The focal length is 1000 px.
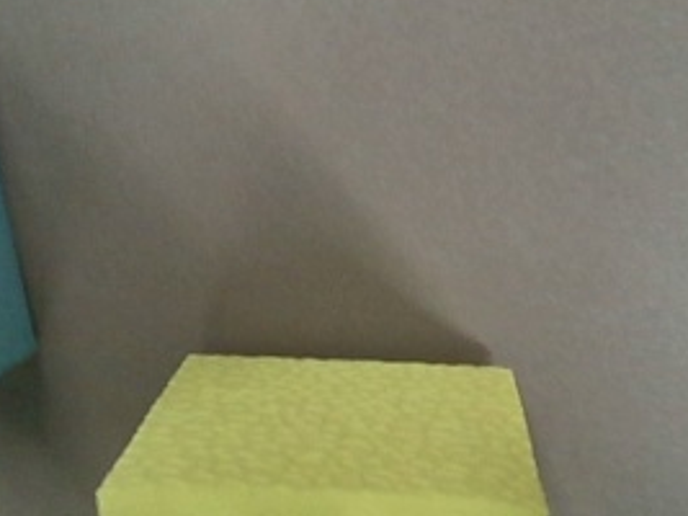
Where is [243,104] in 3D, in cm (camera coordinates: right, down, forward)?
(-1.8, -2.8, 18.5)

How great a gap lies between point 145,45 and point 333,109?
3.7 centimetres

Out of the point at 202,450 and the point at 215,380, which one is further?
the point at 215,380

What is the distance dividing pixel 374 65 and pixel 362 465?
78 mm

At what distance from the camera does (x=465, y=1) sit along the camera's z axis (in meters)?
0.180

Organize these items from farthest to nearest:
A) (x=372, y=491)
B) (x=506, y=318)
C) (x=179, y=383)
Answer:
(x=506, y=318)
(x=179, y=383)
(x=372, y=491)

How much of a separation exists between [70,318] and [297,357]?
0.044m

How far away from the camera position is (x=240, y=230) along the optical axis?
0.190 metres

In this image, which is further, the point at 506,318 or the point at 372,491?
the point at 506,318

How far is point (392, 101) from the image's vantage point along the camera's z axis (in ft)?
0.603

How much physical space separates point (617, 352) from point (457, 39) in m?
0.067

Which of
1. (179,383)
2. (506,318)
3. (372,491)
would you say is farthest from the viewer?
(506,318)

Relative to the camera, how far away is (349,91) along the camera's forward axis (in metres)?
0.184

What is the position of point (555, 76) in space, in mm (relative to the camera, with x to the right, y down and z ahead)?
(39, -34, 181)

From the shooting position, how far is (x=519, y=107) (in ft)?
0.600

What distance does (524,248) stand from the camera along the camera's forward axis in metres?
0.188

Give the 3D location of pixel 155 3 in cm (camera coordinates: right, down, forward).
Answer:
(-3.4, -4.7, 18.3)

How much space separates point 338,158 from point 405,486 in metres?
0.073

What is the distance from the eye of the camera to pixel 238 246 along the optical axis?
19.0 cm

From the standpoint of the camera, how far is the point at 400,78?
18.3 centimetres

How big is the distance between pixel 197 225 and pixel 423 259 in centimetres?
4.3

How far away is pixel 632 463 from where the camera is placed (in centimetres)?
19.4
